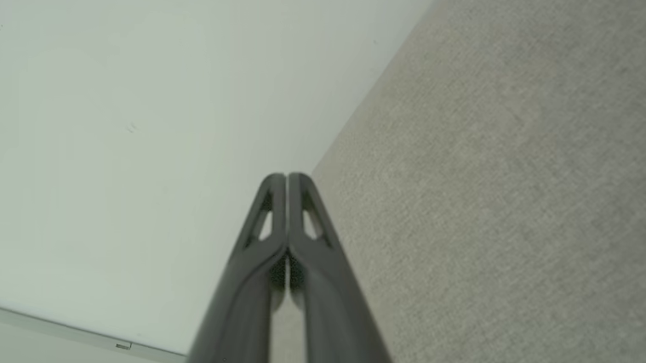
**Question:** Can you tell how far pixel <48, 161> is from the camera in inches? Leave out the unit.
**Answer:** 28

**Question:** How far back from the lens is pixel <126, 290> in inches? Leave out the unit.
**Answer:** 37

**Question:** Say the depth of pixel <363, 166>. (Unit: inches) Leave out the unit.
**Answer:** 15

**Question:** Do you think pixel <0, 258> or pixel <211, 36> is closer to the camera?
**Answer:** pixel <211, 36>

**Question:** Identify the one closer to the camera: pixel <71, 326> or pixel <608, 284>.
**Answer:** pixel <608, 284>

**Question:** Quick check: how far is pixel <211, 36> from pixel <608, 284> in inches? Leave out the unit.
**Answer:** 22

